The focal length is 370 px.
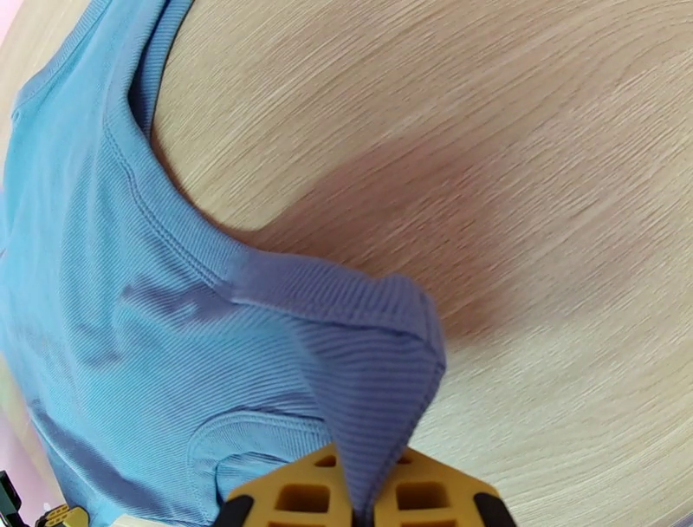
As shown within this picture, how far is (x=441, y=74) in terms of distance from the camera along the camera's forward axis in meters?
0.095

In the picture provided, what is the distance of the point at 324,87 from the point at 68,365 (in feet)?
0.835

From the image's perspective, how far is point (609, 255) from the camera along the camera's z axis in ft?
0.308

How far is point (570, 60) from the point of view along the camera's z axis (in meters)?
0.082

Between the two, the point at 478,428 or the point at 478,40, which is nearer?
the point at 478,40

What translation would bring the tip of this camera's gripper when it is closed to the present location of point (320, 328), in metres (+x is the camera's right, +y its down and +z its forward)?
(-0.014, -0.032, 0.019)

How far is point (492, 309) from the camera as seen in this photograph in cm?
10.9

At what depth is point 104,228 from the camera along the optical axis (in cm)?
14.2

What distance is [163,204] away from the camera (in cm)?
12.9

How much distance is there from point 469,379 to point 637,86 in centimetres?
11.6

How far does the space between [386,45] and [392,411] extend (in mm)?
104

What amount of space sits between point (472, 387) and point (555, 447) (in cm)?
4.7

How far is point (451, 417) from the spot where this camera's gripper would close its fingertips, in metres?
0.044

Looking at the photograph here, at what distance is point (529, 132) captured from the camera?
0.093 metres

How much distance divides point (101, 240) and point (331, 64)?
0.446 feet

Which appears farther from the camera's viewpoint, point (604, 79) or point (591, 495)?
point (591, 495)

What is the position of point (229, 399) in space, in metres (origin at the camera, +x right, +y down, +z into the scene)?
(-0.056, 0.054, 0.142)

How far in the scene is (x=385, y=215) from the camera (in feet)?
0.363

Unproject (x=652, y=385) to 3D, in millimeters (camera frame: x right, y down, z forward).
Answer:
(112, 43, 97)

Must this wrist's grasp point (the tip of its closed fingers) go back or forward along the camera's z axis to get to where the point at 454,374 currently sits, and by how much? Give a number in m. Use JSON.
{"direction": "forward", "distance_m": 0.027}

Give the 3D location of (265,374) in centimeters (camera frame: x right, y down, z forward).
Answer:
(-3.6, 3.9, 13.2)

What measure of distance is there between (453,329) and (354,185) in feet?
0.181

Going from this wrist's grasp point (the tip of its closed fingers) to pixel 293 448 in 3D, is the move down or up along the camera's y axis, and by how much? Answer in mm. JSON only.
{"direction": "down", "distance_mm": 24}

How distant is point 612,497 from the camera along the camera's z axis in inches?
4.39

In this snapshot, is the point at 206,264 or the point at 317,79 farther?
the point at 206,264
